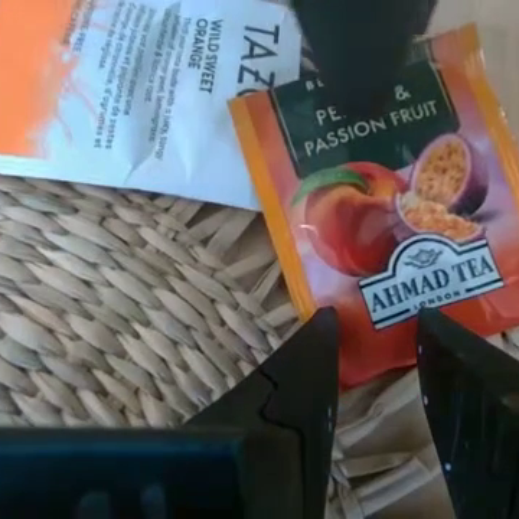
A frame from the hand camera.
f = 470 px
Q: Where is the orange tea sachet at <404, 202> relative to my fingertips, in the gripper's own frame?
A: 0.9 cm right / 2.8 cm up / 1.5 cm forward
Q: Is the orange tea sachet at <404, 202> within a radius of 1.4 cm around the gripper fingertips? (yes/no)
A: no
